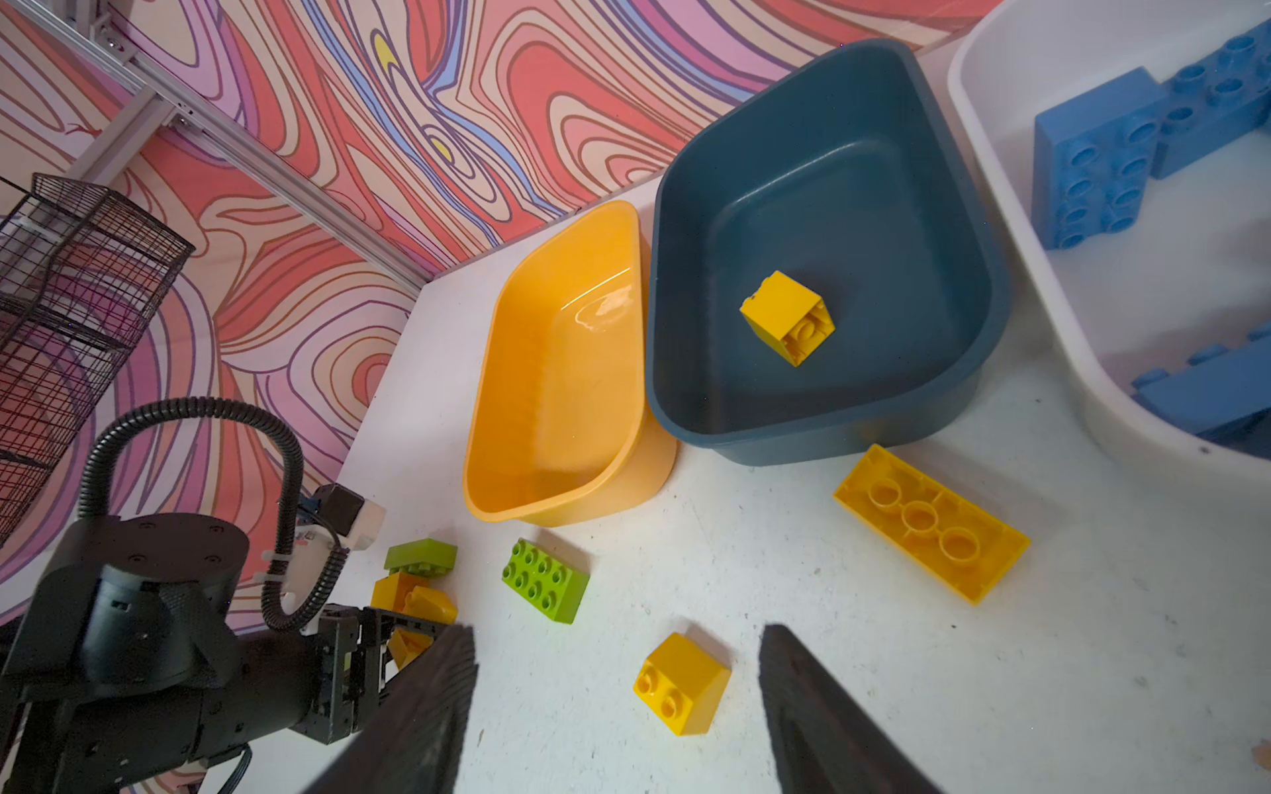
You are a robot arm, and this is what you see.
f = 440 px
If image x increased to the left instead, would the x of the blue lego at 1096,133 minus the x of the yellow lego at 788,315 be positive or negative? Return JSON.
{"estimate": "negative"}
Which side of the image is free of the blue lego at 1096,133, right or left? Return JSON.
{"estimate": "left"}
